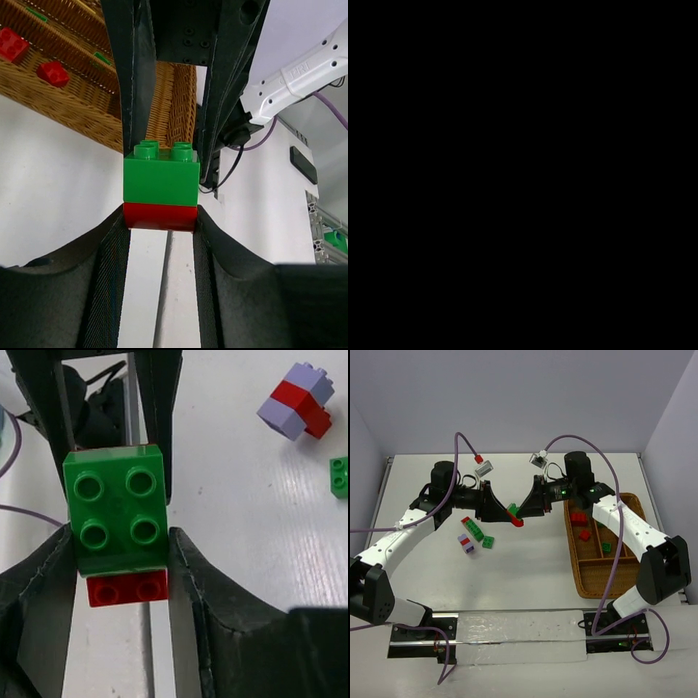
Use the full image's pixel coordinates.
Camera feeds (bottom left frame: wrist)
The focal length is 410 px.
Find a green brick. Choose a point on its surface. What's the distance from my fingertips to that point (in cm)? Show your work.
Where the fingertips would meet: pixel (123, 533), depth ~ 14.9 cm
Green brick: pixel (114, 508), depth ~ 13.6 cm
Forward = object depth - fingertip depth = 13.6 - 14.9 = -1.3 cm
Right of the fingertips ~ -0.2 cm
Down from the fingertips ~ -1.0 cm
Straight-line distance = sqrt(forward**2 + right**2 + down**2) = sqrt((-1.3)**2 + (-0.2)**2 + (-1.0)**2) = 1.7 cm
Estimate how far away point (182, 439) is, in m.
0.51
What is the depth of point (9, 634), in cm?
6.9
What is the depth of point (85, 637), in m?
0.50
